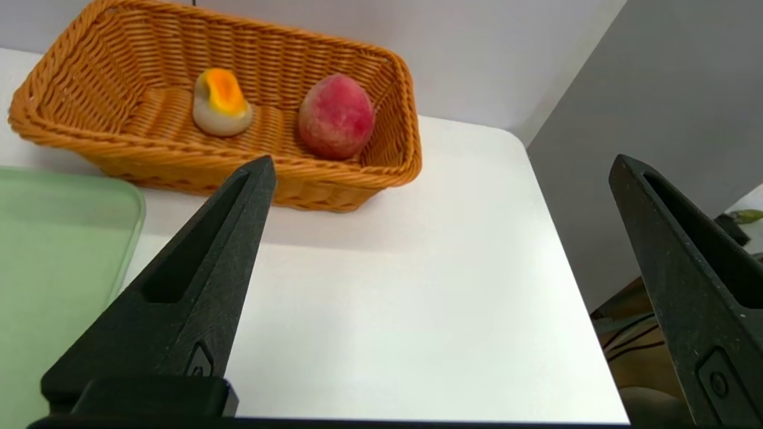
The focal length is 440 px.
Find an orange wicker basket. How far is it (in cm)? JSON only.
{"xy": [103, 98], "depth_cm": 37.9}
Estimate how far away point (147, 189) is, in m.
0.378
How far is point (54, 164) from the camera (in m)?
0.369
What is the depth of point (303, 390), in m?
0.308
